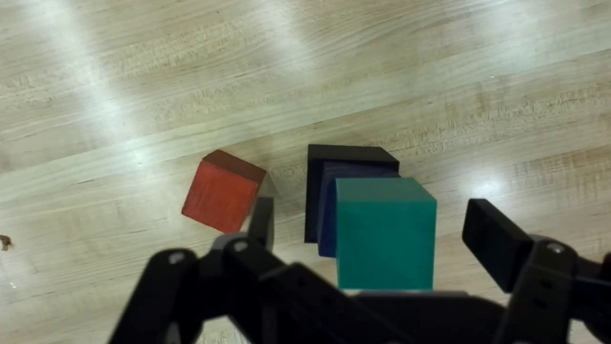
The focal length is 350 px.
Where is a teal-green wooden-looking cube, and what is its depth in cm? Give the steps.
Pixel: (387, 207)
Endpoints: (337, 234), (435, 234)
Apparent span = 435 - 337 = 98 px
Real span ≈ 4.5 cm
Distance = focal length · real span / apparent span = 350 · 4.5 / 98 = 16.1 cm
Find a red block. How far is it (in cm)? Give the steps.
Pixel: (227, 179)
Endpoints: (208, 225), (237, 158)
Apparent span = √((237 - 208)² + (225 - 158)²) = 73 px
Real span ≈ 6.3 cm
Distance = focal length · real span / apparent span = 350 · 6.3 / 73 = 30.2 cm
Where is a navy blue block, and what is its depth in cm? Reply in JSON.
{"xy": [336, 170], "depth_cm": 23.4}
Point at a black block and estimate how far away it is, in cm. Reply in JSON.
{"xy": [365, 155], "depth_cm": 26.9}
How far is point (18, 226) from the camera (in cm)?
35.2
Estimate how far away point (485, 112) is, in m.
0.306
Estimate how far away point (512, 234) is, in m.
0.125
